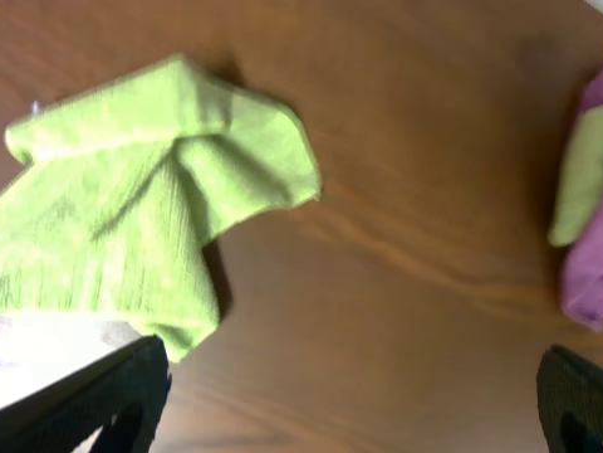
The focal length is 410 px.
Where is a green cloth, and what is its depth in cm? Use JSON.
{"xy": [168, 155], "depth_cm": 34.0}
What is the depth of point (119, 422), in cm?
8.2
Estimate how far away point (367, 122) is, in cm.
37.9
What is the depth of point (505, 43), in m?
0.410
